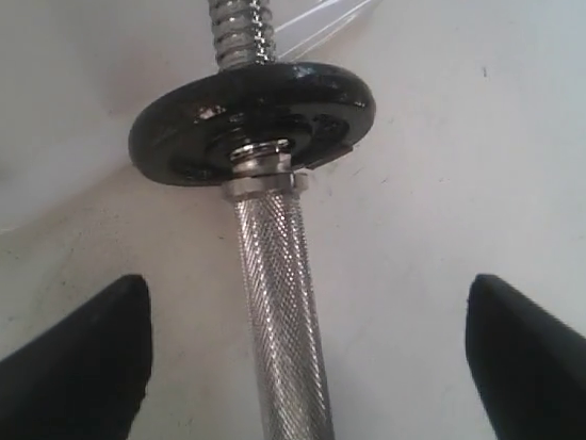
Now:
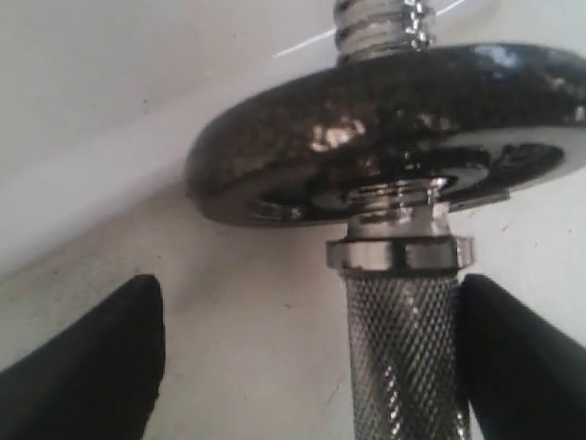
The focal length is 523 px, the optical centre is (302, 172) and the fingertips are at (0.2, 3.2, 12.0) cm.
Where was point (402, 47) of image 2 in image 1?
[254, 64]
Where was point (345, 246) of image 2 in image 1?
[227, 182]
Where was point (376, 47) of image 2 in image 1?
[239, 64]
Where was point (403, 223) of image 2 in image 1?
[263, 167]
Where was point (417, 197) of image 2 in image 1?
[269, 151]
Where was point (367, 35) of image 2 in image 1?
[233, 58]
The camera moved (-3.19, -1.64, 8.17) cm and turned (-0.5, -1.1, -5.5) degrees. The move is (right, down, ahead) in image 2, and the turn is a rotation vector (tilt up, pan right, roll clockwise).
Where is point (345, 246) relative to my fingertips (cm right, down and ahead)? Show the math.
Same point in image 1: (227, 182)
Lens distortion: small
With the camera's turn undone = (227, 182) rotated by (0.5, 1.1, 5.5) degrees = (237, 171)
Shift in x = 237 - 345 = -108 px
Pixels from centre = 237 - 302 = -65 px
Depth = (focal length * move right - pixels from centre * move ahead) / shift = (523 * (-3.19) - (-65) * 8.17) / (-108) = (-1668.37 - (-531.05)) / (-108) = -1137.32 / (-108) = 10.5 cm
Right of the camera = (x - centre x) * depth / focal length = (345 - 302) * 10.5 / 523 = 0.9 cm
Down from the camera = (y - centre y) * depth / focal length = (246 - 172) * 10.5 / 523 = 1.5 cm
Offset = (right, down, depth) - fingertips = (0.9, 1.5, 10.5) - (0.2, 3.2, 12.0) = (0.7, -1.7, -1.5) cm
Between the fingers? no
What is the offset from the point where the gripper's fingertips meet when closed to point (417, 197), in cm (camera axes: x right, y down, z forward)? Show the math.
Same point in image 1: (269, 151)
Lens distortion: small
With the camera's turn undone = (269, 151) rotated by (0.5, 1.1, 5.5) degrees = (281, 144)
Shift in x = 281 - 417 = -136 px
Pixels from centre = 281 - 302 = -21 px
Depth = (focal length * move right - pixels from centre * move ahead) / shift = (523 * (-3.19) - (-21) * 8.17) / (-136) = (-1668.37 - (-171.57)) / (-136) = -1496.8 / (-136) = 11.0 cm
Right of the camera = (x - centre x) * depth / focal length = (417 - 302) * 11.0 / 523 = 2.4 cm
Down from the camera = (y - centre y) * depth / focal length = (197 - 172) * 11.0 / 523 = 0.5 cm
Offset = (right, down, depth) - fingertips = (2.4, 0.5, 11.0) - (0.2, 3.2, 12.0) = (2.2, -2.7, -1.0) cm
Between the fingers? no
